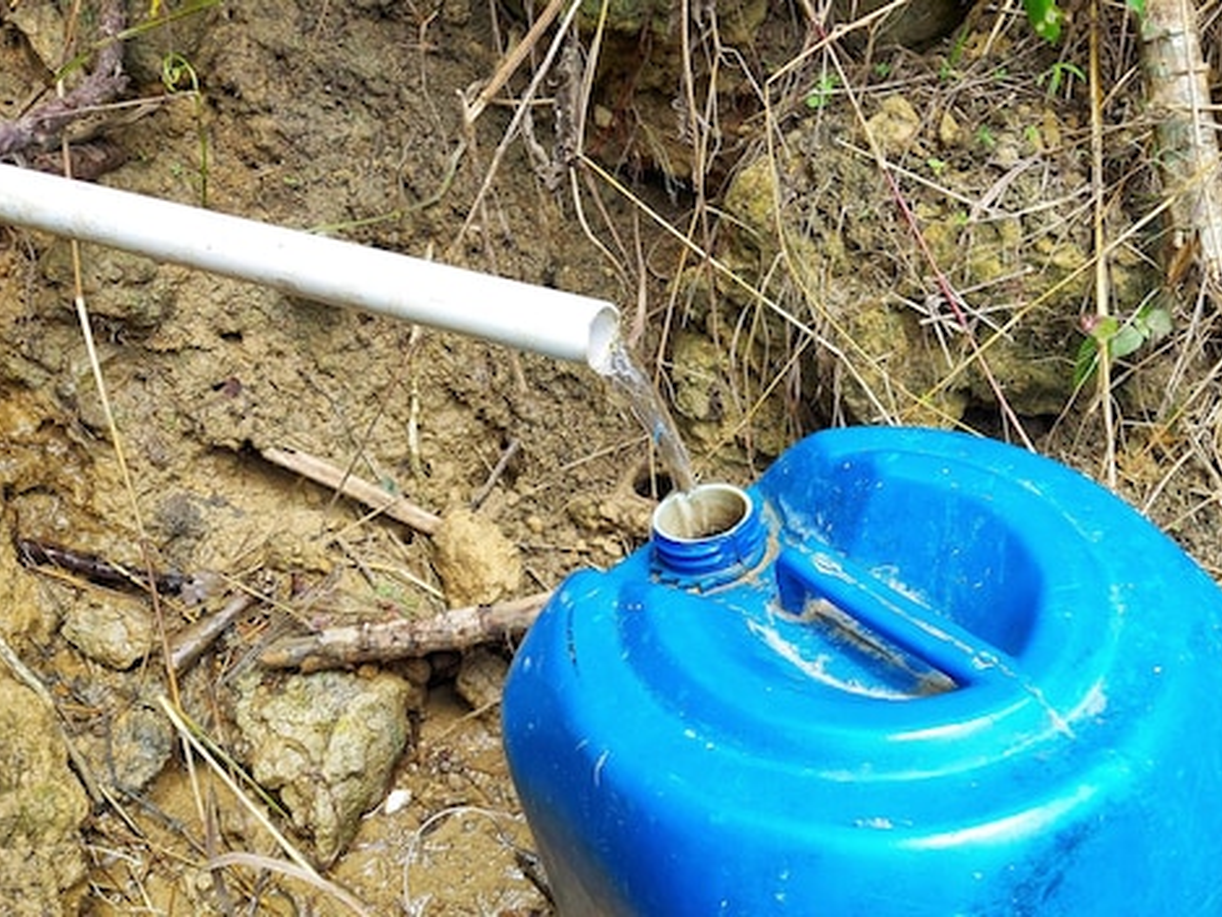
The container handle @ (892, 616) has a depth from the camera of 931 millimeters.
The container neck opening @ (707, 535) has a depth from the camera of 1005 millimeters.
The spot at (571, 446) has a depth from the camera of 1424 millimeters.
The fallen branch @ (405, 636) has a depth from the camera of 1295 millimeters.
